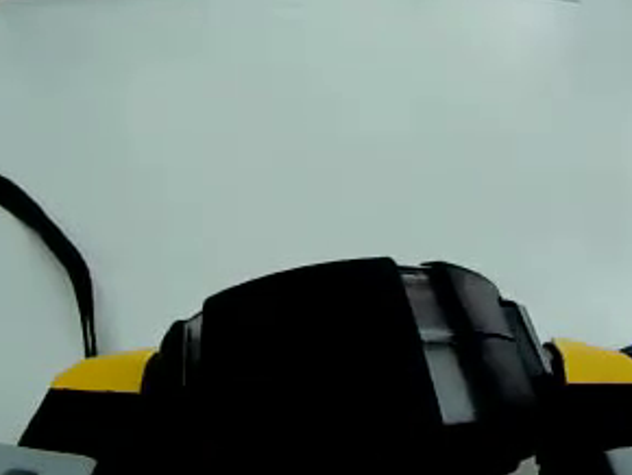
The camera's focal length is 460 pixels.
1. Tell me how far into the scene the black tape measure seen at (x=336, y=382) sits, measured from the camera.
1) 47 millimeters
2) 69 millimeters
2
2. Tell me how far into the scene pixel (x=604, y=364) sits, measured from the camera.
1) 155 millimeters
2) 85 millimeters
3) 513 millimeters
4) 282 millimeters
2
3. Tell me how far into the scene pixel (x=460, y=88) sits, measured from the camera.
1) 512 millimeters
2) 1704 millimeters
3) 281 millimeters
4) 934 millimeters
3
